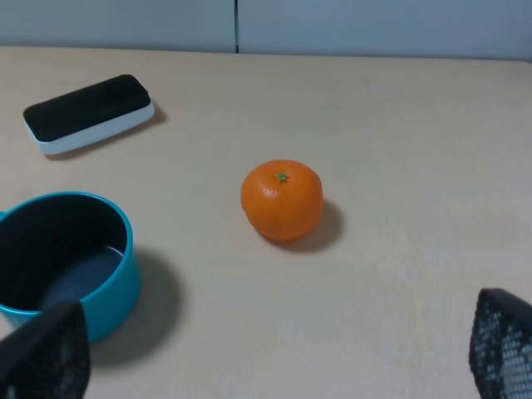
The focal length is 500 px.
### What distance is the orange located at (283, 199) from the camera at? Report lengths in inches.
17.0 inches

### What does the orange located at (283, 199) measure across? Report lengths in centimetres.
7.4 centimetres

